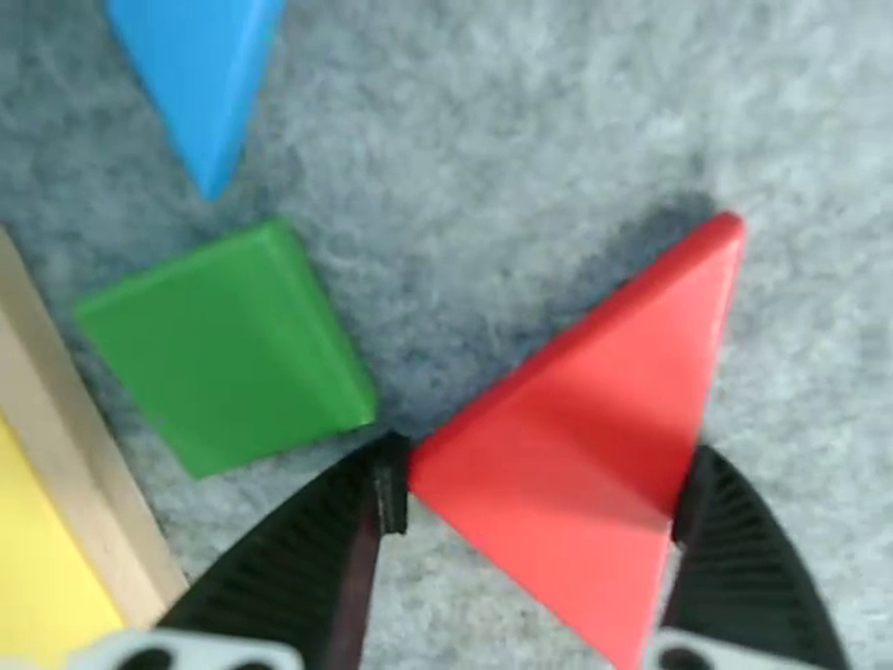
What's the green square's width in millimeters?

35 mm.

